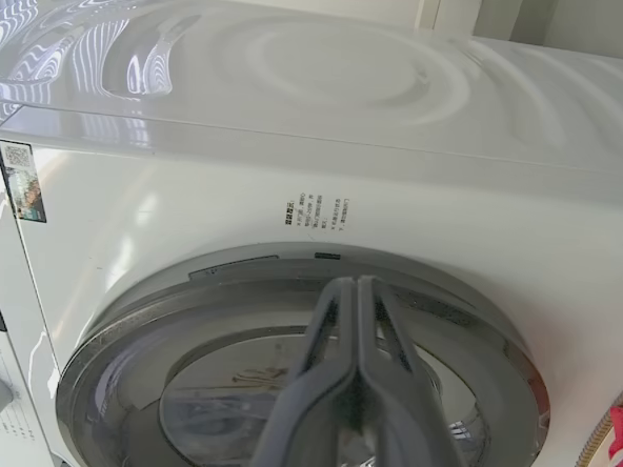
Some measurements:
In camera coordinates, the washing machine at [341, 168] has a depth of 39.0 cm.
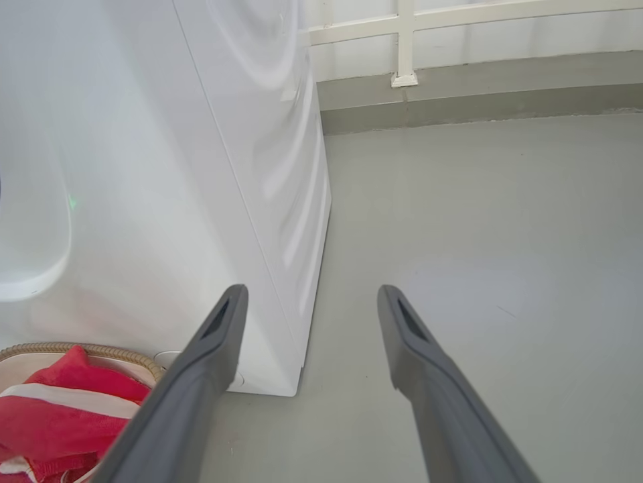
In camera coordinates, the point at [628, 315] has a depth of 47.0 cm.
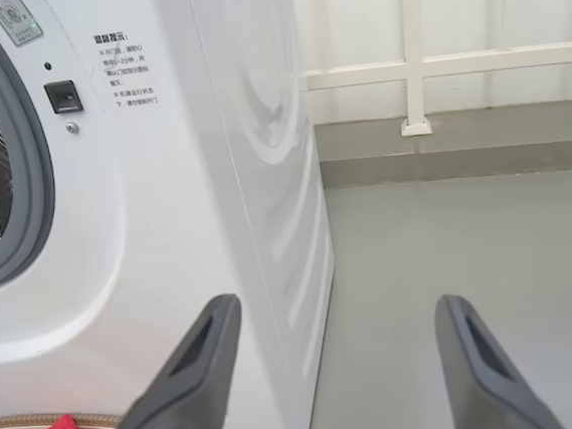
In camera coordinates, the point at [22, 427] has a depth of 55.5 cm.
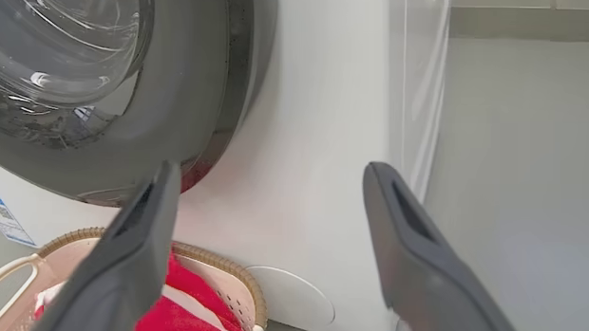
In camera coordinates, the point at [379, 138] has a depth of 32.9 cm.
